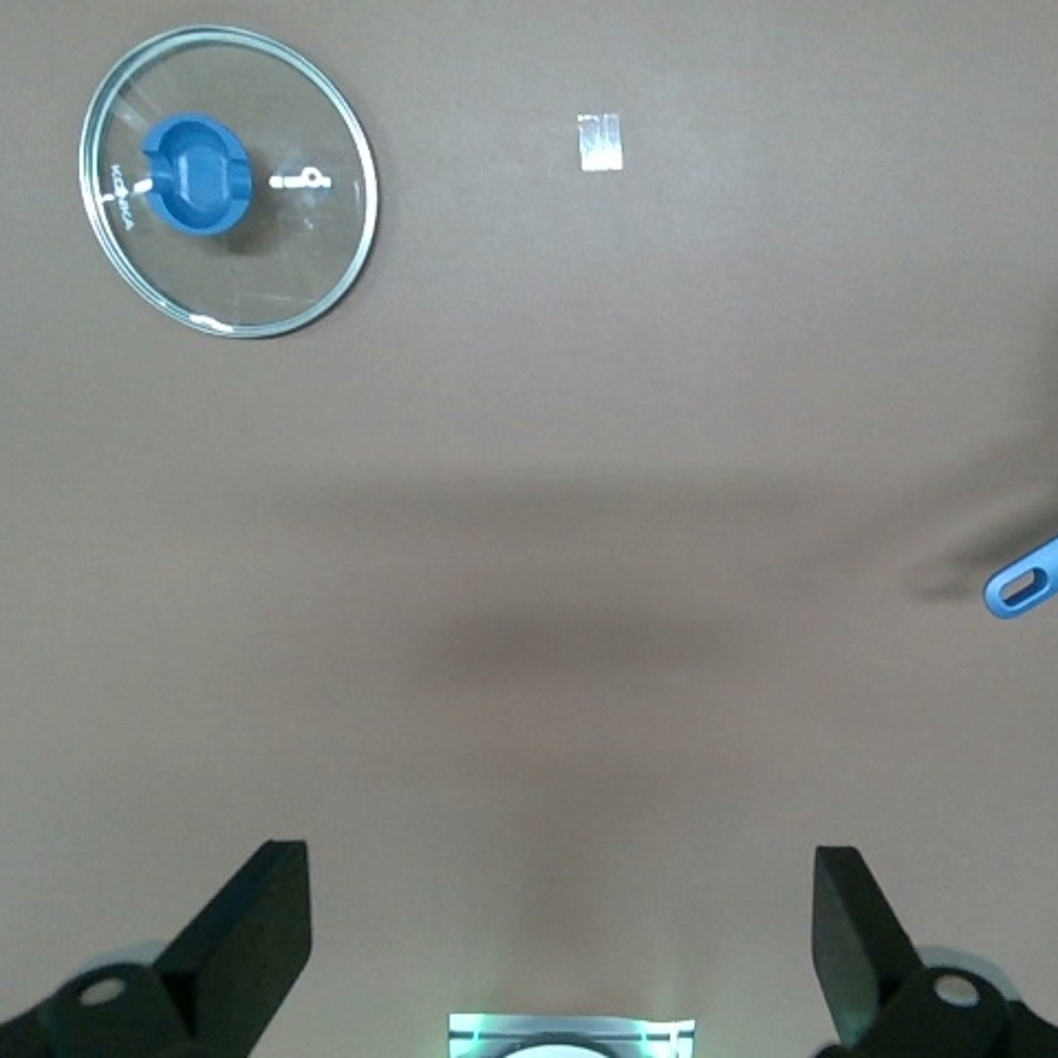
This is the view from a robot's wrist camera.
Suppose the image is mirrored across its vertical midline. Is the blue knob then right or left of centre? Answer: right
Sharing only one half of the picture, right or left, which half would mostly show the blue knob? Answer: left
